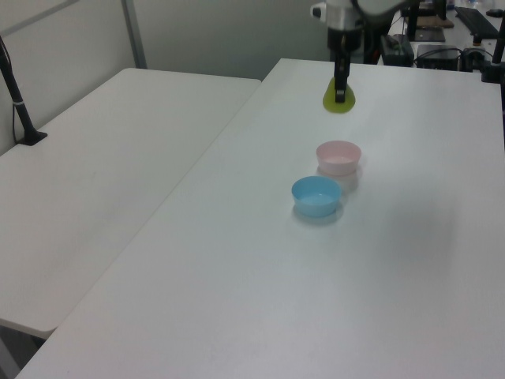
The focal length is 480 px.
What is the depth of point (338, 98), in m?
1.135
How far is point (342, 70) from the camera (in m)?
1.059
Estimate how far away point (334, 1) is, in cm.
100.0
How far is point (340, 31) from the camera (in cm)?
105.9
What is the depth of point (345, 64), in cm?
107.5
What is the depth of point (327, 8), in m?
1.027
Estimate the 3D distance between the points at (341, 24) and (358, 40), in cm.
6.3
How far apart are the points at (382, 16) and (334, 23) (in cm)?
14.9
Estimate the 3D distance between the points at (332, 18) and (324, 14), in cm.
3.0
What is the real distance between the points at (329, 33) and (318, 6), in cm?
6.4
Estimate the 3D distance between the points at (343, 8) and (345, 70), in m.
0.131
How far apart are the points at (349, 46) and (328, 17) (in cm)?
7.6
